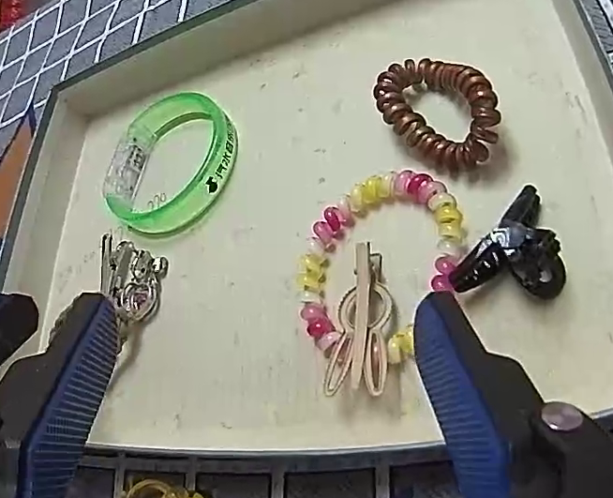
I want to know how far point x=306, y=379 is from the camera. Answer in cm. It's roughly 20.5 centimetres from the lens.
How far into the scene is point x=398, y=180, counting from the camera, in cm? Estimated at 20.9 centimetres.
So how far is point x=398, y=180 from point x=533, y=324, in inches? Looks like 2.9 inches.
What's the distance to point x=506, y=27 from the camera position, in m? I'd say 0.222 metres.
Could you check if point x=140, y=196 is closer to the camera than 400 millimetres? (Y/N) Y.
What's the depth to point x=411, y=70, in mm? Its depth is about 221 millimetres.
